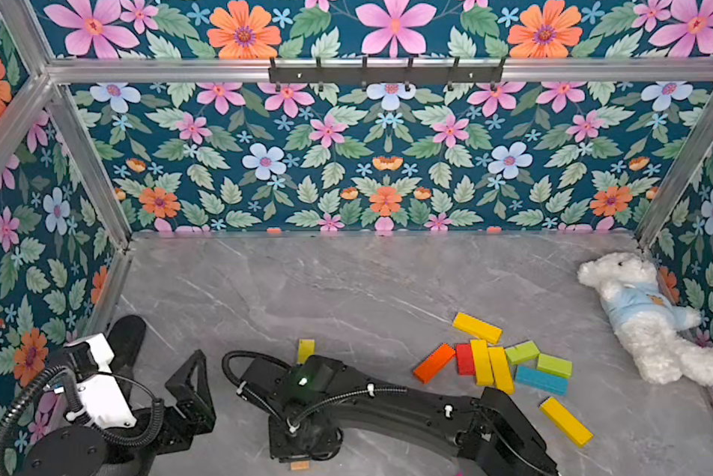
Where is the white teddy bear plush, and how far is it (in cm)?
(642, 311), 98.5 cm
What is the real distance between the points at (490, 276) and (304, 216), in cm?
42.6
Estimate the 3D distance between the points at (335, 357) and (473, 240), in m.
0.428
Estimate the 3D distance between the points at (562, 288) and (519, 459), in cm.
62.0
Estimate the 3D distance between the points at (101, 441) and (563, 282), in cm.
96.6
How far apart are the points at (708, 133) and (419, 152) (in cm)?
54.1
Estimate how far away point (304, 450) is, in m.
0.781
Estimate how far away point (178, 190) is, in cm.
116.8
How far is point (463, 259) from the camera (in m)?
1.184
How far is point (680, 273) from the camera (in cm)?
115.3
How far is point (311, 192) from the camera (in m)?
1.182
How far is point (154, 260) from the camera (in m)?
1.190
